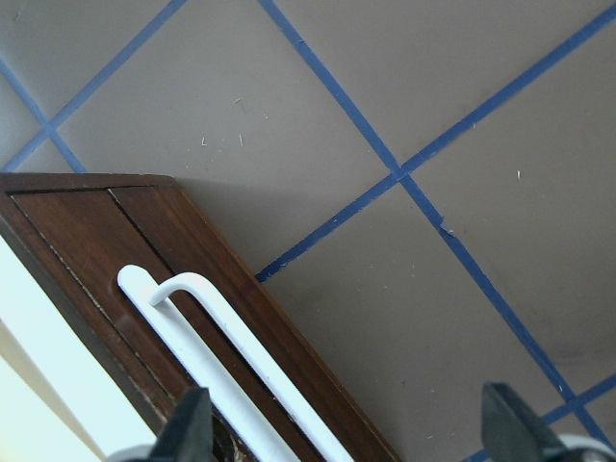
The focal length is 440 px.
Which sits in front relative to the camera, the spot at (116, 210) or the spot at (289, 162)?
A. the spot at (116, 210)
B. the spot at (289, 162)
Answer: A
Camera-to-spot at (277, 86) range?
A. 0.393 m
B. 1.692 m
C. 0.639 m
D. 1.040 m
Answer: A
Distance, the spot at (151, 51) to the spot at (238, 179)?
A. 0.230 m
B. 0.370 m
C. 0.089 m
D. 0.143 m
Answer: D
camera to the spot at (366, 89) distance pls
A. 0.177 m
B. 0.379 m
Answer: B
